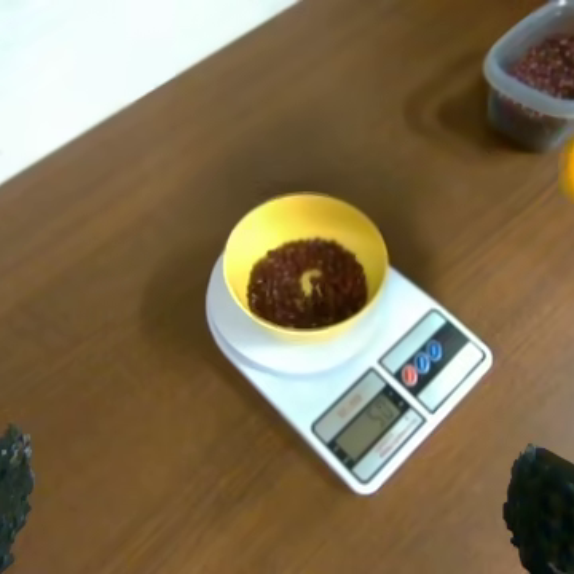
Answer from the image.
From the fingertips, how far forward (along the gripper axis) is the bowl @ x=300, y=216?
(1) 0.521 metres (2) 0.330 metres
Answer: (2) 0.330 metres
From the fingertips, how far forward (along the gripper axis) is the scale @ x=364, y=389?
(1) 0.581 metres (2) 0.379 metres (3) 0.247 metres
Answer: (3) 0.247 metres
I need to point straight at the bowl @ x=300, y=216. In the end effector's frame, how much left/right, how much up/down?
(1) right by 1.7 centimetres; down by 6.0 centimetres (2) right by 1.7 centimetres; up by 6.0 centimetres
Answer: (1) right by 1.7 centimetres; down by 6.0 centimetres
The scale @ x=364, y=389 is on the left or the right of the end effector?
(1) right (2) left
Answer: (1) right
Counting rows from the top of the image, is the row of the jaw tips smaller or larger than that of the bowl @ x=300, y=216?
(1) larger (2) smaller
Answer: (1) larger
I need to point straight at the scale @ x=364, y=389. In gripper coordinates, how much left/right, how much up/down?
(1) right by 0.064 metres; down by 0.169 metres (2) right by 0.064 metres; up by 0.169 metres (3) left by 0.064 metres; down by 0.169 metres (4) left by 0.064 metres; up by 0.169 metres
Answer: (1) right by 0.064 metres; down by 0.169 metres
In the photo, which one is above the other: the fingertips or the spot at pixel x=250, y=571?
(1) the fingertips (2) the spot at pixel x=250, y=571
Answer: (1) the fingertips
